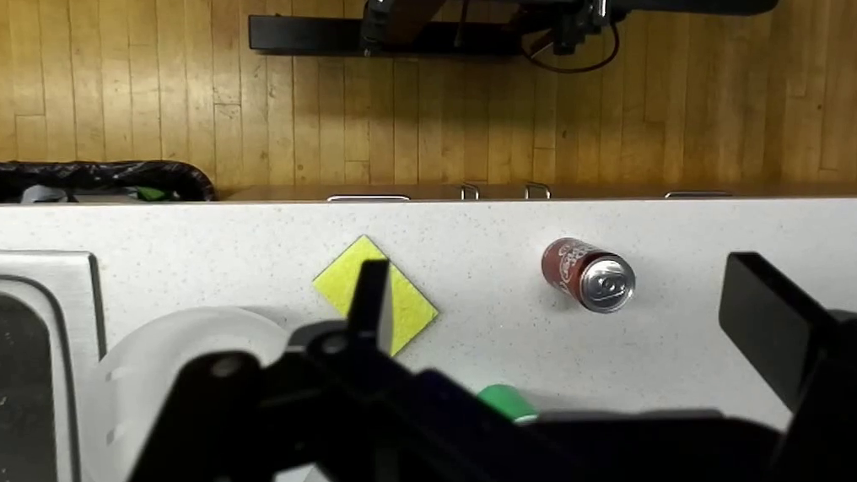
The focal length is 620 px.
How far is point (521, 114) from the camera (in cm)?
150.7
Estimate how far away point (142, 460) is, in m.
0.088
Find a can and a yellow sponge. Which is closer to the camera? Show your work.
Can: at (584, 269), depth ≈ 55.7 cm
Yellow sponge: at (415, 311), depth ≈ 62.6 cm
Compare the depths: 55.7 < 62.6
Closer to the camera: can
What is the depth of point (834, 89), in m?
1.641
